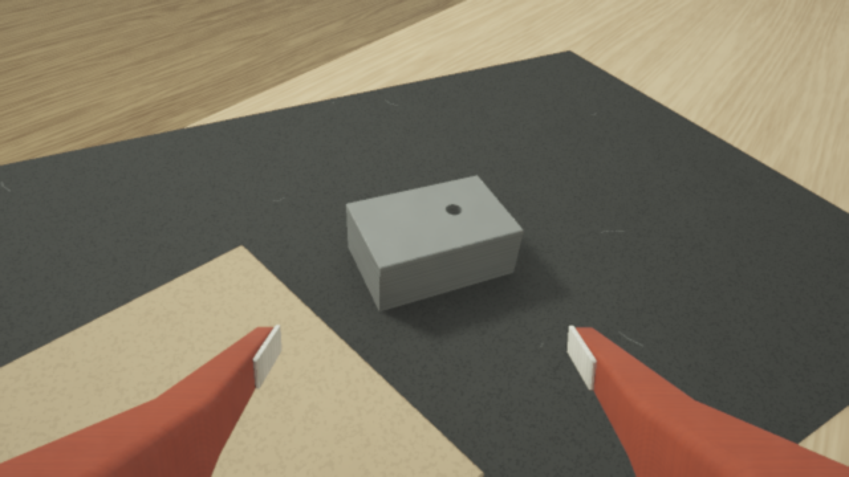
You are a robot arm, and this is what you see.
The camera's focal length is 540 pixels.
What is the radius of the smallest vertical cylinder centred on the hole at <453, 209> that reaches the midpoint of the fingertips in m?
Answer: 0.130 metres.
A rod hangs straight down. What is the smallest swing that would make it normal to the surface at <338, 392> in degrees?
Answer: 0°.
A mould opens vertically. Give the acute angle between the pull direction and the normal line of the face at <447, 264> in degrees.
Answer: 90°.
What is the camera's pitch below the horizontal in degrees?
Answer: 42°.
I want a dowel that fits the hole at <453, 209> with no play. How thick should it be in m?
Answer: 0.009 metres.
